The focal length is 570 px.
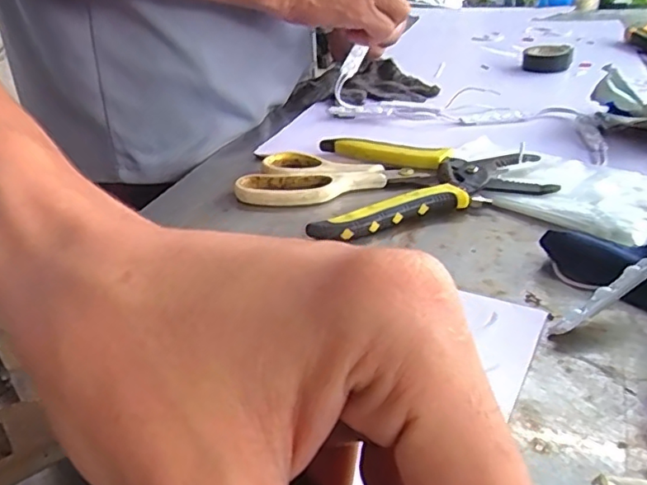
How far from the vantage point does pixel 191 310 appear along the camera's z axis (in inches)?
3.86

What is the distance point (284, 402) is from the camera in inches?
3.72

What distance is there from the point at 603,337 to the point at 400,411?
202 millimetres

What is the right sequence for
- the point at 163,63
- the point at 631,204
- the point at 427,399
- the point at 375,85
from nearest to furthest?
the point at 427,399
the point at 631,204
the point at 163,63
the point at 375,85

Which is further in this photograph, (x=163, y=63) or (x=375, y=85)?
(x=375, y=85)

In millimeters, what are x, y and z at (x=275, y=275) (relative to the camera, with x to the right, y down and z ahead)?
(-8, 6, 99)

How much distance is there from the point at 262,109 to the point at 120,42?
129 millimetres

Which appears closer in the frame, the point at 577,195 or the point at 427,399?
the point at 427,399

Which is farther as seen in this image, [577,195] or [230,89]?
[230,89]

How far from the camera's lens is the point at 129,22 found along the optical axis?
434 millimetres

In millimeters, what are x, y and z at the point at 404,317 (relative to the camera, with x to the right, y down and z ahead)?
(13, 12, 89)

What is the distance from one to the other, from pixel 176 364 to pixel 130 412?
11 mm

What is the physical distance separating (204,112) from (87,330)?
0.383 meters

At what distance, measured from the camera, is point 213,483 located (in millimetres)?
90

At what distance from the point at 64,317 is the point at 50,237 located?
2.7 centimetres

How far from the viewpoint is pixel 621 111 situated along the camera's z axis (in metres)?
0.463

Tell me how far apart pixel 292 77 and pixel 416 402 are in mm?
499

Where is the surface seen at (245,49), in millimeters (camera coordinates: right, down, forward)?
(-67, -165, 486)

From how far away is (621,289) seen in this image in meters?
0.259

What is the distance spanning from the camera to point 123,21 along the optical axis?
1.424 ft

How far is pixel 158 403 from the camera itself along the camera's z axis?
0.094 meters

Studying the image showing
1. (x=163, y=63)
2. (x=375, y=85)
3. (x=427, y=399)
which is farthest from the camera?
(x=375, y=85)

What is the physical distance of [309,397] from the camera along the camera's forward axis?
9.3 cm
